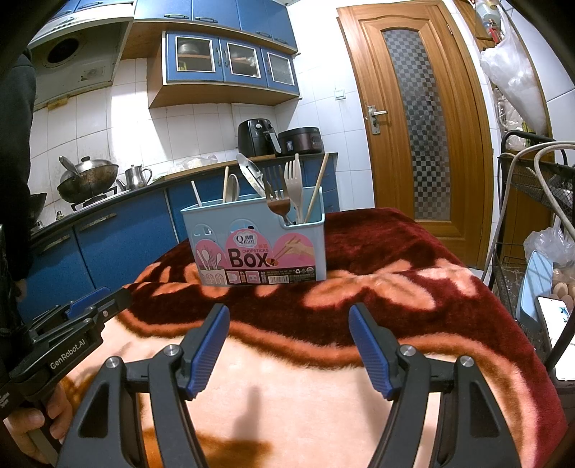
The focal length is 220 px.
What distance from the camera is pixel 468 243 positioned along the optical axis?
1.075 meters

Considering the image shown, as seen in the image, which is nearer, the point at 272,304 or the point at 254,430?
the point at 254,430

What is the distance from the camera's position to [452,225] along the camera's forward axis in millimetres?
1103

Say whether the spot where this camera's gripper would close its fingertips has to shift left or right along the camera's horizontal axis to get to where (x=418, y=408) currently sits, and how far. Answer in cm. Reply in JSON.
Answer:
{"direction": "right", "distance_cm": 3.8}

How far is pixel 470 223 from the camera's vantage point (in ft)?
3.358

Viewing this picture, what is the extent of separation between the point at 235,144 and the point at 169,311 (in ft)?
4.897

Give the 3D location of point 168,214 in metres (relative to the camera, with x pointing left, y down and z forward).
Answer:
(0.445, -0.134, 0.730)

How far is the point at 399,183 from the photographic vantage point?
1.162 meters

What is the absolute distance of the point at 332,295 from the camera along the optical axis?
0.232 m

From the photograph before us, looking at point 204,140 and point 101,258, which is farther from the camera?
point 204,140

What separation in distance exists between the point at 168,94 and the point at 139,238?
852 millimetres

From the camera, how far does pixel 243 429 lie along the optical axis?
0.342ft

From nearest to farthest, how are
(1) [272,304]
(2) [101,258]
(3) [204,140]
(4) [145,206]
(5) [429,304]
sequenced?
(5) [429,304] → (1) [272,304] → (2) [101,258] → (4) [145,206] → (3) [204,140]

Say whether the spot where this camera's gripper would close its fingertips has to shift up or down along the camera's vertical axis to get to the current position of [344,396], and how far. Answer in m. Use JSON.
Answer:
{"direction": "down", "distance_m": 0.060}

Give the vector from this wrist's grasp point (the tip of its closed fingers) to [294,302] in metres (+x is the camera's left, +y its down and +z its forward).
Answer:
(-0.006, 0.020, 0.102)

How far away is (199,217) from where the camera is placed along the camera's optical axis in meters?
0.269

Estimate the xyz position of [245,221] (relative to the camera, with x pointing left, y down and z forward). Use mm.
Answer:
(50, -34, 257)

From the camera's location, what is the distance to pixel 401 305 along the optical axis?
19.0cm

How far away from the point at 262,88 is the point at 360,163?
2.864 ft

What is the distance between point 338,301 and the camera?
22.0 centimetres

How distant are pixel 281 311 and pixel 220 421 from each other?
0.418 feet

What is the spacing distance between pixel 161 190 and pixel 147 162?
55.5 cm

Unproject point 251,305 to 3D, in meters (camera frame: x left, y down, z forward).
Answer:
(0.041, 0.062, 0.237)

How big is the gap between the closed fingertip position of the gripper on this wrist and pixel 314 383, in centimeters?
6.0

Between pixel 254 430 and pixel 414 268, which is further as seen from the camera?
pixel 414 268

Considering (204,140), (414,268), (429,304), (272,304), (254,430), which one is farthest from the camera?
(204,140)

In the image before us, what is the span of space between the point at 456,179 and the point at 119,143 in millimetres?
1965
